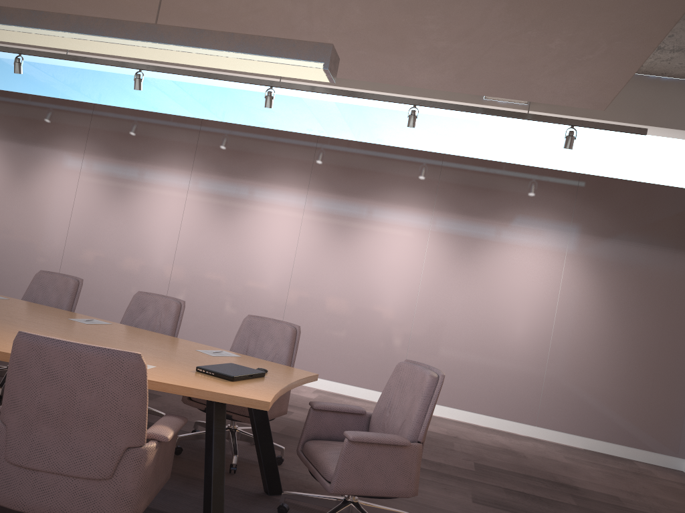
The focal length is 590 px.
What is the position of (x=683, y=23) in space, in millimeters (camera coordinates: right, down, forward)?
(3153, -2163, 5487)

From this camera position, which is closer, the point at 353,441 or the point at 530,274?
the point at 353,441

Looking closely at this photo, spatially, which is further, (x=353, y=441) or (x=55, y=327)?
(x=55, y=327)

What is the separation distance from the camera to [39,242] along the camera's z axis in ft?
25.9

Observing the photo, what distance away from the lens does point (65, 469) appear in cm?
209

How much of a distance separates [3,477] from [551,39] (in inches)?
147

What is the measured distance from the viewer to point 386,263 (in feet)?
23.2

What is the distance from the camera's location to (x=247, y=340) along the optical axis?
4380 mm

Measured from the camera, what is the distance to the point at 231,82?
7945mm

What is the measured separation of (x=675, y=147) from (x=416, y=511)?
5496 millimetres

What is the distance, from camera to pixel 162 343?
362 cm

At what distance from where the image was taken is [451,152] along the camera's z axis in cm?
736

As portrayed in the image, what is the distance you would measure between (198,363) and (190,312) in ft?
14.4

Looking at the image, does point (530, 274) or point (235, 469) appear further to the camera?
point (530, 274)

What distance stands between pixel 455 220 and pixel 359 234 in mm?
1152

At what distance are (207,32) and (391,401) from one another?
228 centimetres

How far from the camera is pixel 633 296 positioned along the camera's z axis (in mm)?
6572

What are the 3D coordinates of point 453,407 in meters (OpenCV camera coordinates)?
(1.28, 1.73, 6.82)

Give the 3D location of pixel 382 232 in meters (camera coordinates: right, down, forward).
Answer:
(0.49, -0.29, 7.11)

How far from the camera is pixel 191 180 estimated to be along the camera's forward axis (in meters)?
7.59

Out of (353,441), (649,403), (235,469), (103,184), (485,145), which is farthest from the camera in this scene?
(103,184)

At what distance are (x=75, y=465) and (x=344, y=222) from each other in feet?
17.5

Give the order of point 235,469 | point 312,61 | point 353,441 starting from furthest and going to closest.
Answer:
1. point 235,469
2. point 312,61
3. point 353,441
